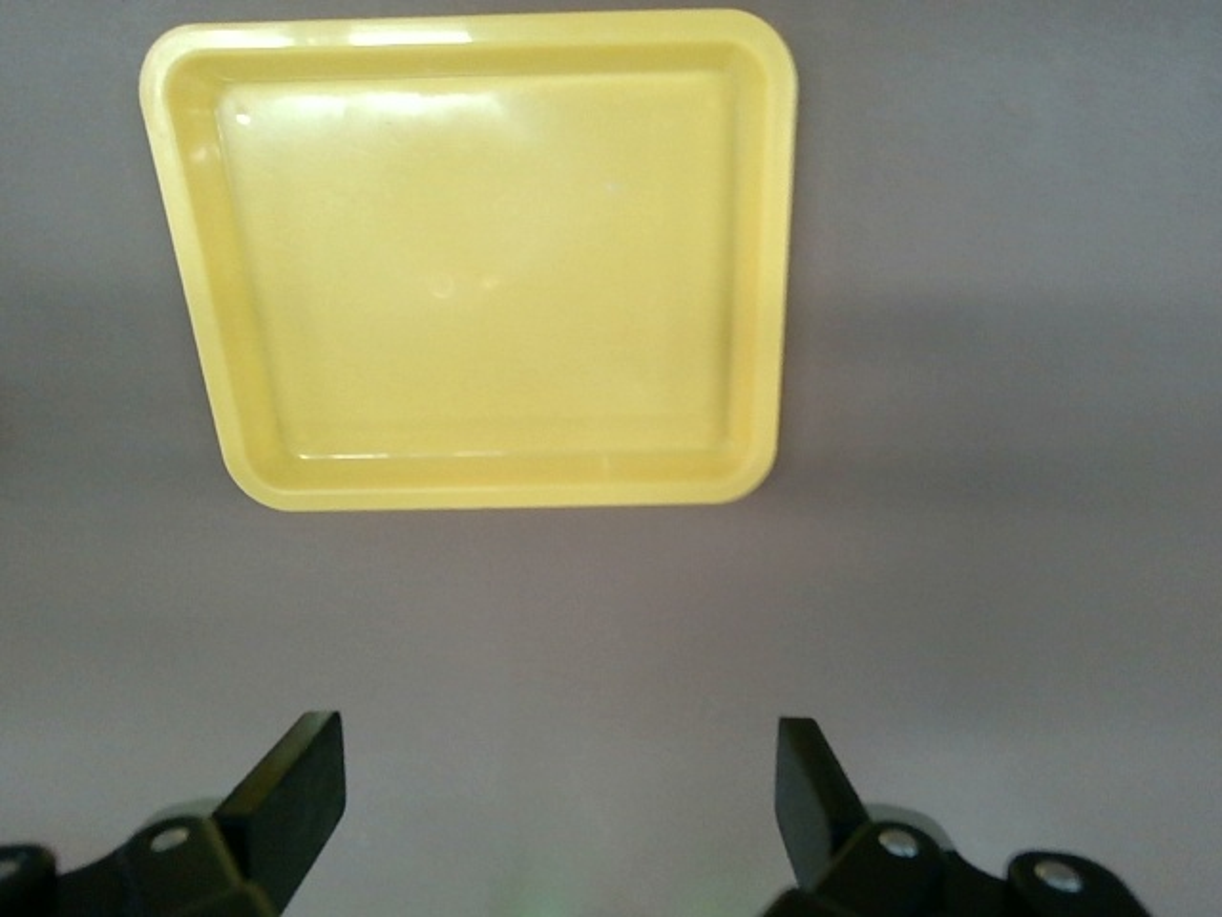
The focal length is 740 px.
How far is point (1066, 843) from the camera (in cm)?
58.5
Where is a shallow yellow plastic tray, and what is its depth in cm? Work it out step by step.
Location: (482, 247)
Edge pixels: (180, 268), (785, 254)
Apparent span = √((785 − 180)² + (268 − 254)²) = 605 px
Actual span ≈ 33.4 cm
Distance from the camera = focal length × actual span / apparent span = 740 × 33.4 / 605 = 40.9 cm
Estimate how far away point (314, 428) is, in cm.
46.5
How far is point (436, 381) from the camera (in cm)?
45.4
